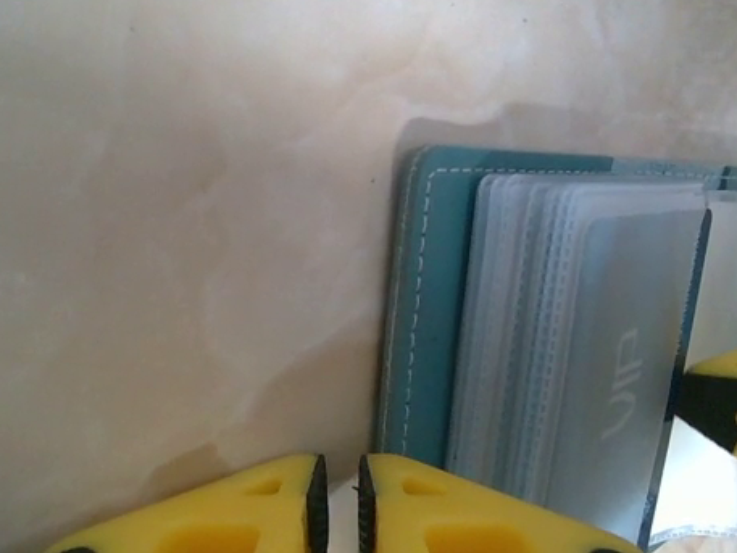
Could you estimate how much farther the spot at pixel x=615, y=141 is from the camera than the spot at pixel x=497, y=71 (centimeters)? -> 3.2
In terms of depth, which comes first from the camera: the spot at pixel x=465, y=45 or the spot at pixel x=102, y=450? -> spot at pixel x=102, y=450
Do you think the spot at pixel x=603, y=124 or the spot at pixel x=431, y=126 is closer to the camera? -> spot at pixel x=431, y=126
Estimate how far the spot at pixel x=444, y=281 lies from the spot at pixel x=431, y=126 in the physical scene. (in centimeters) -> 2.4
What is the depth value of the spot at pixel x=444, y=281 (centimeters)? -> 9.8
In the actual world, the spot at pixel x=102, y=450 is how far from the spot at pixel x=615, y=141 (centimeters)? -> 11.5
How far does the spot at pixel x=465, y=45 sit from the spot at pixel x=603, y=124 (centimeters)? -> 4.7
